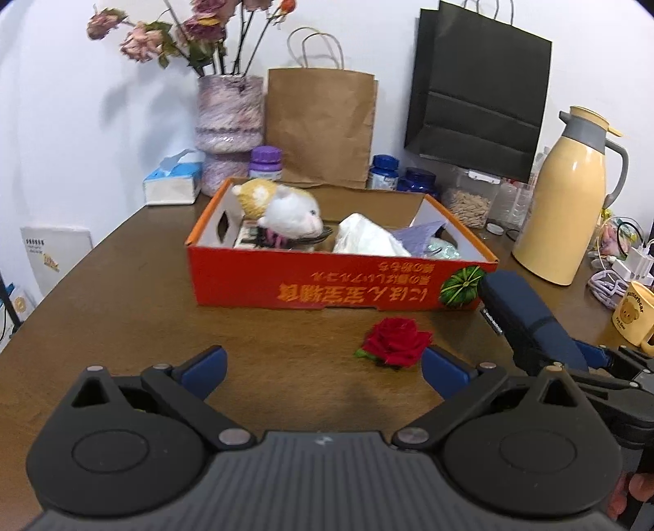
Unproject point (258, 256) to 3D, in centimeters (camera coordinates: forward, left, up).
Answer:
(26.8, 5.9, 1.4)

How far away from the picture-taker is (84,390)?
67mm

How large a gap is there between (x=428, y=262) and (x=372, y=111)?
0.386m

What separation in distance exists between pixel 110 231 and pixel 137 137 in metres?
0.299

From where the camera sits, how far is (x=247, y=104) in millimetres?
475

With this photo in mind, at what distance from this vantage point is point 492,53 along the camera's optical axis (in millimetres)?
397

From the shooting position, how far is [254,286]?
0.288 meters

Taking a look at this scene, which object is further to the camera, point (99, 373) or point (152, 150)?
point (152, 150)

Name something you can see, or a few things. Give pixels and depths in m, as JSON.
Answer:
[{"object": "red rose", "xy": [395, 340], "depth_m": 0.248}, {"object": "black bag", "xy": [474, 93], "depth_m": 0.444}, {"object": "cream flask", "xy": [568, 204], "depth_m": 0.374}, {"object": "vase", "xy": [228, 127], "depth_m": 0.476}, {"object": "brown bag", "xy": [322, 127], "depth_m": 0.524}, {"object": "plush toy", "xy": [285, 210], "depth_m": 0.299}]

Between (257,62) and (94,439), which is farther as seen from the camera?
(257,62)

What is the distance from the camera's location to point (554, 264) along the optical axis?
42.0 cm

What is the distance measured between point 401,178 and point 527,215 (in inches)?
10.92

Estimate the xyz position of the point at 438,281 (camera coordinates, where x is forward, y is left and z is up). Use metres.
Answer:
(0.307, -0.120, -0.009)

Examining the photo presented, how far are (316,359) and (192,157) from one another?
53.9 cm

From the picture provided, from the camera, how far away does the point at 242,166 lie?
54.4 centimetres

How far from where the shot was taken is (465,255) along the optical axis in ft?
1.203

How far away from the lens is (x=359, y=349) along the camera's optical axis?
266 mm

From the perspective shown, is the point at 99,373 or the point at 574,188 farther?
the point at 574,188
